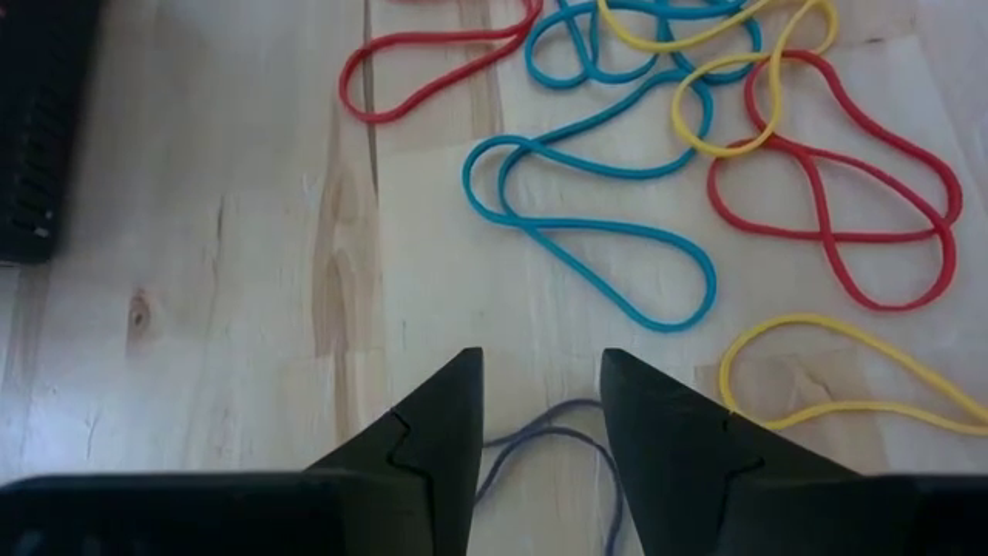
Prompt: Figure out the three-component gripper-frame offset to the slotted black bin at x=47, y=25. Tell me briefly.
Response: About 16.5cm to the left, 8.0cm up and 9.2cm forward.

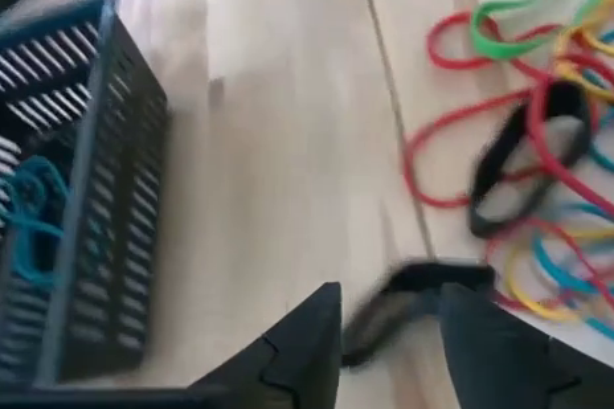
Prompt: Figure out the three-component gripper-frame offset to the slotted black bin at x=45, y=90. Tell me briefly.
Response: About 15.6cm to the left, 4.7cm up and 11.4cm forward.

